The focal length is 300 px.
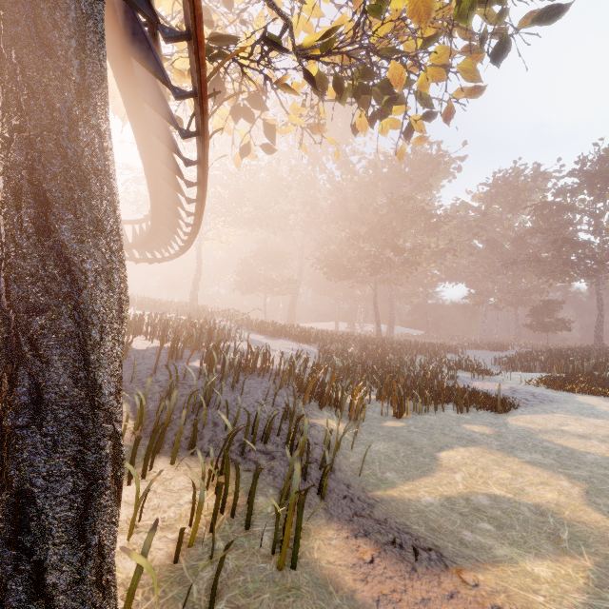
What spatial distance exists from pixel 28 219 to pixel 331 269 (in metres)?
39.8

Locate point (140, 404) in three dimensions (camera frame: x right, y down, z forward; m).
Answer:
(-3.11, 1.90, 5.77)

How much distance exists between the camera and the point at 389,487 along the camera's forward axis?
17.6 feet

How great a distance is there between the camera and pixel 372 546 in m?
3.83

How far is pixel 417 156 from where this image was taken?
52438 mm

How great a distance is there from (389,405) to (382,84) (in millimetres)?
10063

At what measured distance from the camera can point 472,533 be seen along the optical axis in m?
4.32

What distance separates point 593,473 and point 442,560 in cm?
490

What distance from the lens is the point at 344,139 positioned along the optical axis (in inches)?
1869

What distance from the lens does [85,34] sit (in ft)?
6.35

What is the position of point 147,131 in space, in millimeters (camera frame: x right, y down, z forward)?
(-3295, -3614, 6371)

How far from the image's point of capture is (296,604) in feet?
9.55

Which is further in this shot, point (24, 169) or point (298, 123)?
point (298, 123)

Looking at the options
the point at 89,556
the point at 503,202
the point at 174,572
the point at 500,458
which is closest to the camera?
the point at 89,556

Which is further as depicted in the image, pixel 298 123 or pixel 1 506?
pixel 298 123

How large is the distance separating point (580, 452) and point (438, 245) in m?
46.2

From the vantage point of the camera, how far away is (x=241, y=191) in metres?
29.7

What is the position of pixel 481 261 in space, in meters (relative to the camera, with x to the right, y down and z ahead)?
(34.99, -8.54, 60.03)

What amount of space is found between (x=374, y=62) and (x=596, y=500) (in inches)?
410

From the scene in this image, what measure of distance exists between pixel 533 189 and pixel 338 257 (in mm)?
43921

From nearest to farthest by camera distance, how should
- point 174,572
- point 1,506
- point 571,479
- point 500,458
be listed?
point 1,506 < point 174,572 < point 571,479 < point 500,458

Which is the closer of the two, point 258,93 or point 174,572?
point 174,572

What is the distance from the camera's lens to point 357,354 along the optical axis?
23141mm
